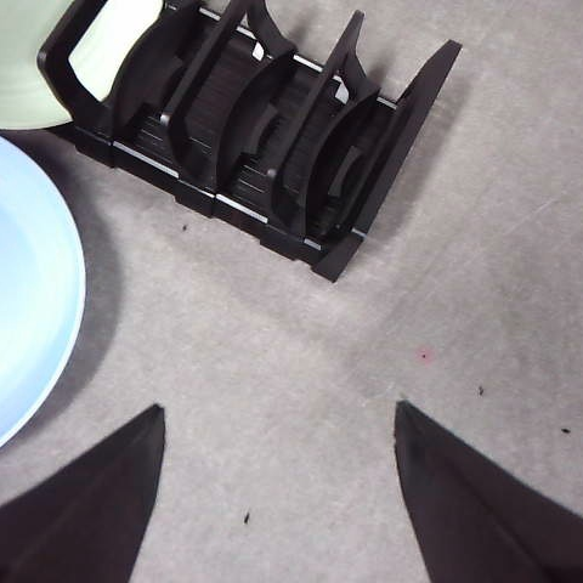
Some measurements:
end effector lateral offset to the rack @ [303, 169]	Right 0.013 m.
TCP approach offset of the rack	0.221 m.
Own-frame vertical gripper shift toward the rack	Up.
